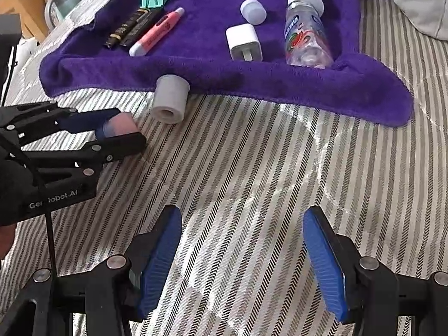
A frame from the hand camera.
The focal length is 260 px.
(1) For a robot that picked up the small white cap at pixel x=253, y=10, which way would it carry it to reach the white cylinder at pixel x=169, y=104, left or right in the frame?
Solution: left
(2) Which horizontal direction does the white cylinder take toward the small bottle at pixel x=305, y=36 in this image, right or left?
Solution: right
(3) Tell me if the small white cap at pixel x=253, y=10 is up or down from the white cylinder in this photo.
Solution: up
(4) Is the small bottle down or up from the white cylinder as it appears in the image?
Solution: up
